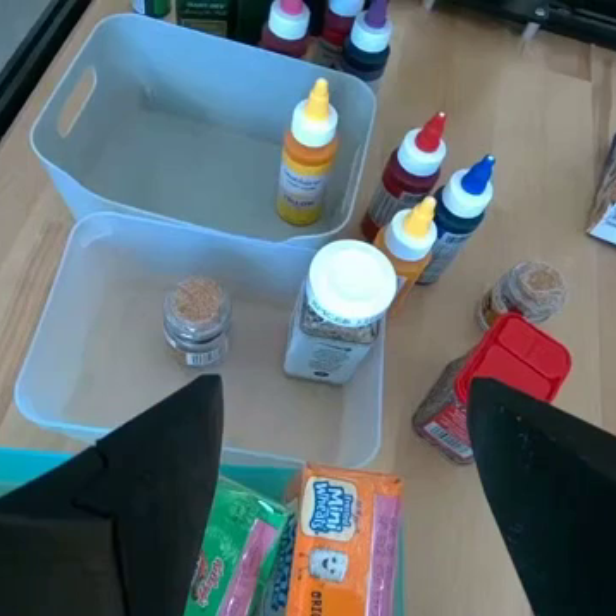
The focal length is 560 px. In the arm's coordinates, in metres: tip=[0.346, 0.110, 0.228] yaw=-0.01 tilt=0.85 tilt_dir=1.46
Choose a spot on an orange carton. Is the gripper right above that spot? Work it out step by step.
Orange carton: pixel (348, 506)
Going straight down, the gripper lands at: (289, 497)
Offset right in the picture ≈ 0.022 m
Offset up in the picture ≈ -0.003 m
Picture right, in the arm's axes = (cos(yaw), sin(yaw)) = (cos(-0.01), sin(-0.01)) = (1.000, -0.010)
Picture up, in the arm's axes = (-sin(yaw), cos(yaw)) = (0.010, 1.000)
Move = offset right × picture right + offset up × picture up = 0.022 × (1.000, -0.010) + (-0.003) × (0.010, 1.000) = (0.022, -0.003) m
Goal = tip + move = (0.346, 0.110) + (0.022, -0.003) = (0.368, 0.107) m
Length of the move = √(0.022² + (-0.003)²) = 0.022 m
Lined up (within 0.02 m)? 0.022 ≥ 0.02, so no
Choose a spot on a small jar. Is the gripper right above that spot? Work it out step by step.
Small jar: pixel (195, 303)
Going straight down, the gripper lands at: (289, 497)
Offset right in the picture ≈ -0.047 m
Offset up in the picture ≈ 0.113 m
Picture right, in the arm's axes = (cos(yaw), sin(yaw)) = (cos(-0.01), sin(-0.01)) = (1.000, -0.010)
Picture up, in the arm's axes = (-sin(yaw), cos(yaw)) = (0.010, 1.000)
Move = offset right × picture right + offset up × picture up = -0.047 × (1.000, -0.010) + 0.113 × (0.010, 1.000) = (-0.046, 0.113) m
Goal = tip + move = (0.346, 0.110) + (-0.046, 0.113) = (0.300, 0.223) m
Length of the move = √((-0.046)² + 0.113²) = 0.122 m
Lined up (within 0.02 m)? 0.122 ≥ 0.02, so no
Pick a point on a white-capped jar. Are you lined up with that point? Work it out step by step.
White-capped jar: pixel (348, 291)
Going straight down, the gripper lands at: (289, 497)
Offset right in the picture ≈ 0.030 m
Offset up in the picture ≈ 0.100 m
Picture right, in the arm's axes = (cos(yaw), sin(yaw)) = (cos(-0.01), sin(-0.01)) = (1.000, -0.010)
Picture up, in the arm's axes = (-sin(yaw), cos(yaw)) = (0.010, 1.000)
Move = offset right × picture right + offset up × picture up = 0.030 × (1.000, -0.010) + 0.100 × (0.010, 1.000) = (0.031, 0.100) m
Goal = tip + move = (0.346, 0.110) + (0.031, 0.100) = (0.377, 0.210) m
Length of the move = √(0.031² + 0.100²) = 0.105 m
Lined up (within 0.02 m)? 0.105 ≥ 0.02, so no
